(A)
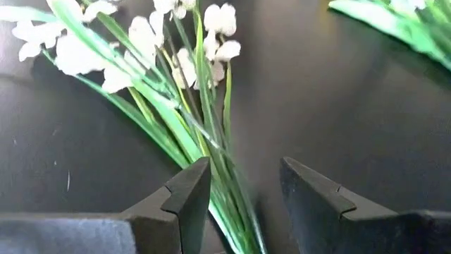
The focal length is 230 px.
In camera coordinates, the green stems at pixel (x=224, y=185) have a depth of 12.1 centimeters.
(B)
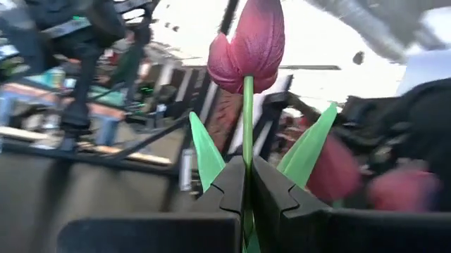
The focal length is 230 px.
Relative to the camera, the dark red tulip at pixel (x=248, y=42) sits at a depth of 9.6 centimeters.
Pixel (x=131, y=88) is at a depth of 207.9 centimeters.
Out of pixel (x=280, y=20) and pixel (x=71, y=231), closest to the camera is pixel (x=71, y=231).
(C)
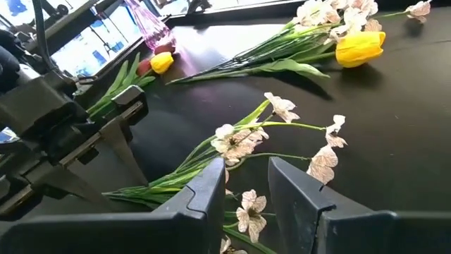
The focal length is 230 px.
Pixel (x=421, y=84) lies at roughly 20.6 centimeters from the camera.
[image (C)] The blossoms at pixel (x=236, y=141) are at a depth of 21.6 centimeters.
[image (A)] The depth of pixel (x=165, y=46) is 16.7 centimeters.
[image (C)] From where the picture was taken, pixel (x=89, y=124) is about 24.4 centimeters away.
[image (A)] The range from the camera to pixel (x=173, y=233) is 5.1 centimeters.
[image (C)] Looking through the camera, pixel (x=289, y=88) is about 27.9 centimeters away.
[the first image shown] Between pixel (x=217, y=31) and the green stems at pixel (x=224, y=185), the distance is 12.8 centimeters.
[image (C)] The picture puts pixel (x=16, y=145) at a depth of 51.6 centimeters.
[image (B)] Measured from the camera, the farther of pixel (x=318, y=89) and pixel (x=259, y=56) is pixel (x=318, y=89).
